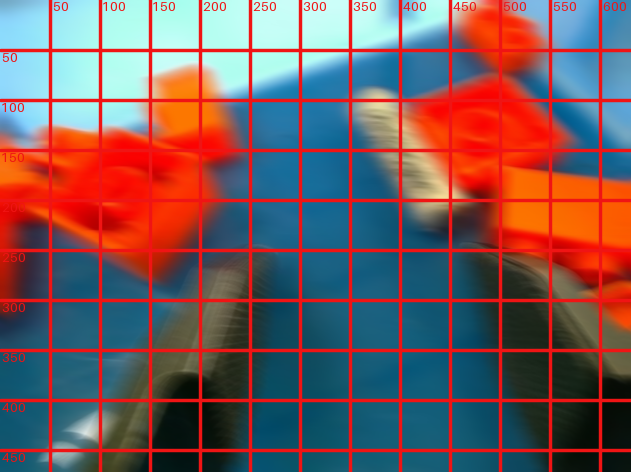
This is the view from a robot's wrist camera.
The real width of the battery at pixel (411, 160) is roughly 1.4 cm.
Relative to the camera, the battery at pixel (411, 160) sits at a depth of 11.1 cm.
